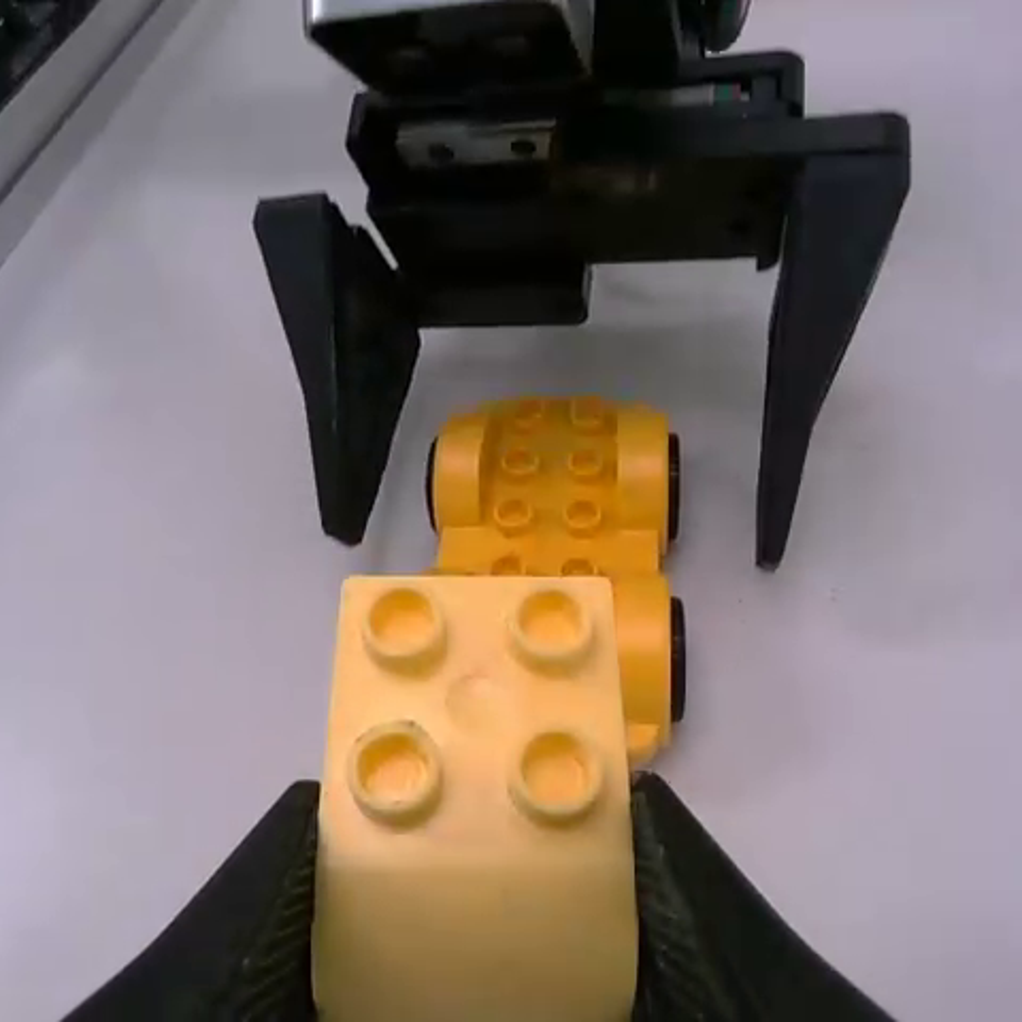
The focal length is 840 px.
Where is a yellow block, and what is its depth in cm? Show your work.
Pixel: (475, 846)
Edges: (322, 798), (629, 798)
Size in the image = 629 - 322 = 307 px
Real size: about 3.2 cm
Distance from the camera = focal length * real size / size in the image = 840 * 3.2 / 307 = 8.8 cm
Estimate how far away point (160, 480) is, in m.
0.259
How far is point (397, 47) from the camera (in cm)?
15.1
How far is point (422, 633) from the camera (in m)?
0.098
